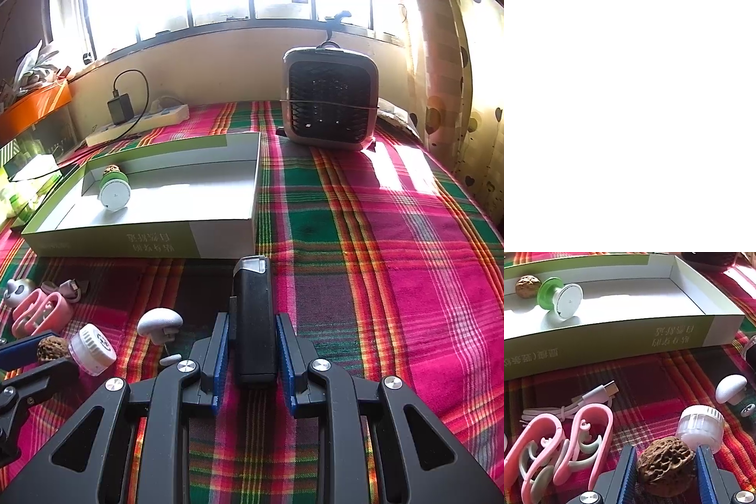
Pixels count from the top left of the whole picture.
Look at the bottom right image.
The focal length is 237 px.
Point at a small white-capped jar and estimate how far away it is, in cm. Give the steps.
Pixel: (701, 426)
Opposite edges: (678, 425), (724, 431)
Apparent span = sqrt((724 - 678)**2 + (431 - 425)**2) = 46 px
Real span ~ 2.6 cm
Depth = focal length * real span / apparent span = 237 * 2.6 / 46 = 13.4 cm
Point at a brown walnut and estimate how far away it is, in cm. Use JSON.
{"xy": [665, 471], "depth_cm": 10.7}
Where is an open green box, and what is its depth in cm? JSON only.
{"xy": [589, 353], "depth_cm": 16.1}
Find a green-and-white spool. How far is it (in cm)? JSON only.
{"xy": [560, 300], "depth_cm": 18.0}
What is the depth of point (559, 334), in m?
0.137
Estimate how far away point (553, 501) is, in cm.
10.5
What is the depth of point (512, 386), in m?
0.143
